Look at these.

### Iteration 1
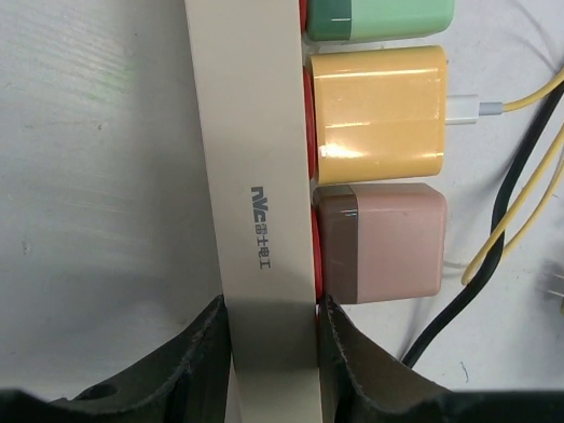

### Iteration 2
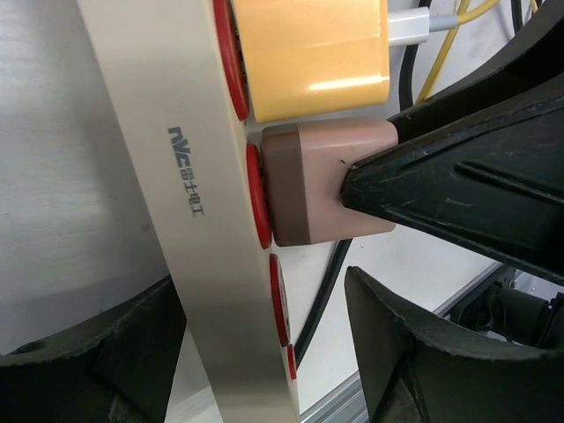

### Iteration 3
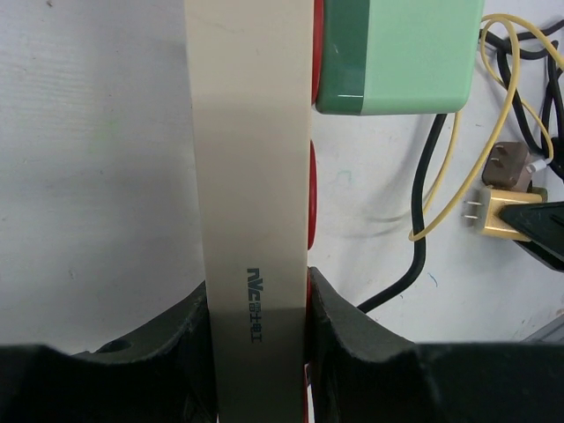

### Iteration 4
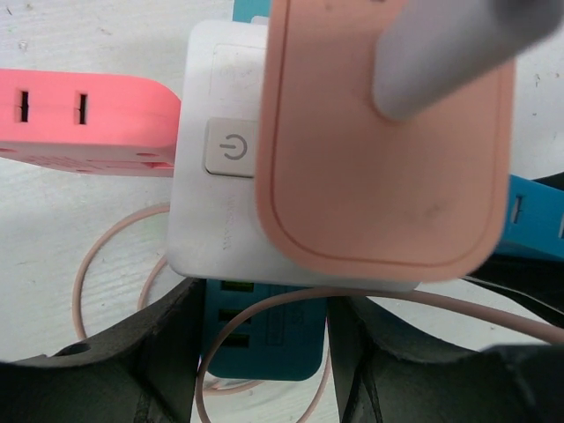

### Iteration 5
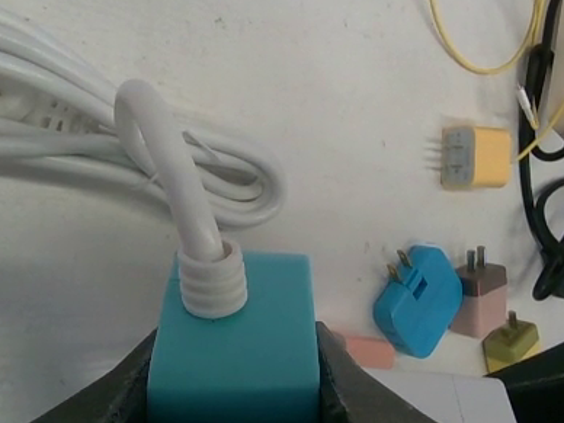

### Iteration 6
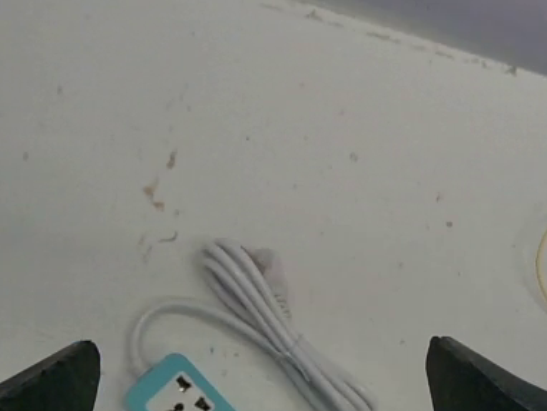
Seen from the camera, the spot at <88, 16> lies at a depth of 485 millimeters.
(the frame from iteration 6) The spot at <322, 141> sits 505 millimeters from the camera.
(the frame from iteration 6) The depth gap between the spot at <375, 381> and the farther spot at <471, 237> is 80 millimeters.
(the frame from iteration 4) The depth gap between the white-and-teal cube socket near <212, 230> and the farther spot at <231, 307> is 40 millimeters.
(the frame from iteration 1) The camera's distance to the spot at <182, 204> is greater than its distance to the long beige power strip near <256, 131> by 43 millimeters.
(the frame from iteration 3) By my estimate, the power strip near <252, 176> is 84 millimeters from the camera.
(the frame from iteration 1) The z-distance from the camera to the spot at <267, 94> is 111 millimeters.
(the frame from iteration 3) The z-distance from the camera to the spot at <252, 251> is 90 millimeters.
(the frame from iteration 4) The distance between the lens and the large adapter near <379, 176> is 58 millimeters.
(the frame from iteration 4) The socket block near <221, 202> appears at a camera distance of 80 millimeters.
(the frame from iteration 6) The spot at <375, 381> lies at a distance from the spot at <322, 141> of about 213 millimeters.
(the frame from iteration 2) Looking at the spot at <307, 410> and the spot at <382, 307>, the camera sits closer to the spot at <382, 307>.
